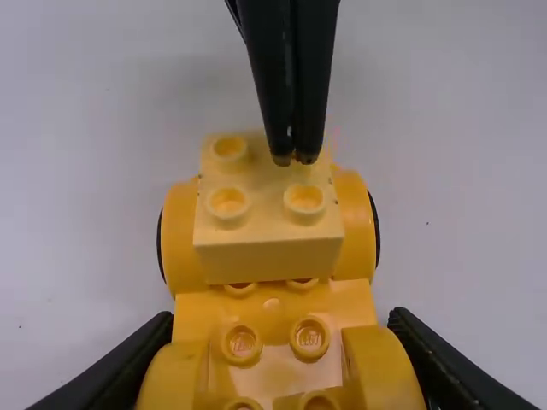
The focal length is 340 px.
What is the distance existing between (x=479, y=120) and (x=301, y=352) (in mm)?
130

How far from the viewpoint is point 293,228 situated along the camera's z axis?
0.071m

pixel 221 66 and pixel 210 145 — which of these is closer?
pixel 210 145

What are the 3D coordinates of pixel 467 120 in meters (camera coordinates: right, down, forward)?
(0.083, -0.039, 0.146)

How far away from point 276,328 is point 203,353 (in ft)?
0.057

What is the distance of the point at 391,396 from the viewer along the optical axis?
0.061 metres

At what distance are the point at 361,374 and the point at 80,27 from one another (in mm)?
221

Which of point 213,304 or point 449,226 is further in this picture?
point 449,226

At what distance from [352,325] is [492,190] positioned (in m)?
0.086

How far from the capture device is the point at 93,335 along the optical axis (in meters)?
0.100

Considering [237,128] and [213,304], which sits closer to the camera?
[213,304]

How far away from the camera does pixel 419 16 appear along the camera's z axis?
18.9 centimetres

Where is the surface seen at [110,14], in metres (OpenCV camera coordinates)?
(-0.099, -0.113, 0.192)

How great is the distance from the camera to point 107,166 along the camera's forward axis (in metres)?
0.134

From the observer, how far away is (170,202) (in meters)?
0.087

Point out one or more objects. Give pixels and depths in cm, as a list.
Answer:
- pale yellow block (267, 255): 7.3 cm

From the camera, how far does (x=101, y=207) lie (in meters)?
0.124

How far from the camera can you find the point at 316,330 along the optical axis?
0.079 meters
